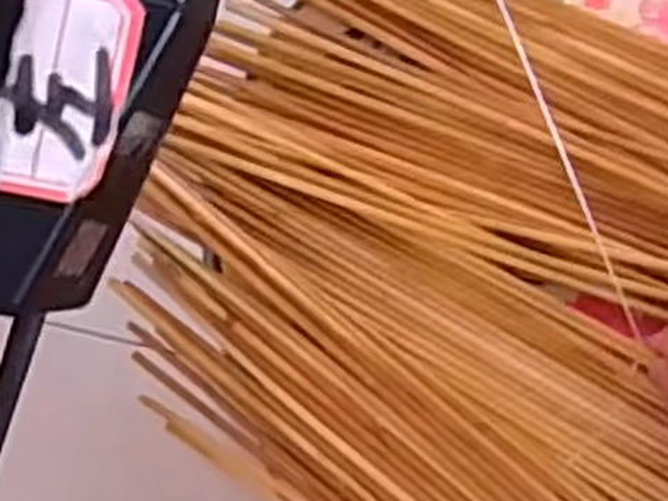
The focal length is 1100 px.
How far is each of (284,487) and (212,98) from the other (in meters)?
0.151

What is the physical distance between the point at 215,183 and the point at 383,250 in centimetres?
6.9

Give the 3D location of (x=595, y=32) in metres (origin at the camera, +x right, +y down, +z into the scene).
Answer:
(0.107, -0.089, 0.442)

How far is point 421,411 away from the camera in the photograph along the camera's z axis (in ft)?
1.327

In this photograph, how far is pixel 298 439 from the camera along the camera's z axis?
416 mm

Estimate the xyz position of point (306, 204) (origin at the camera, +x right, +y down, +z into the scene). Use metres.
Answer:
(-0.010, -0.018, 0.424)

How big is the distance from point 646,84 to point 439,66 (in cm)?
8.5

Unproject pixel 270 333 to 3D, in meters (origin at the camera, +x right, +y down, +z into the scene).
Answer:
(-0.023, 0.031, 0.415)

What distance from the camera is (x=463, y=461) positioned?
40.3cm

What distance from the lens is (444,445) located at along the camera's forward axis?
403 millimetres

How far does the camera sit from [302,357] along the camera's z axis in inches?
16.23

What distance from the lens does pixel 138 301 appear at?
1.433 ft

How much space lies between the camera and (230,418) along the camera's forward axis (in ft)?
1.416

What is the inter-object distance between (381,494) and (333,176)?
122 mm

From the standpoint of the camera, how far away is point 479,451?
403 millimetres

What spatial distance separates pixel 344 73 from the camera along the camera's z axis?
1.472 ft

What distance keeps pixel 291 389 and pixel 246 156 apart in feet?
0.296

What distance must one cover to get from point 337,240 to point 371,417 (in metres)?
0.068
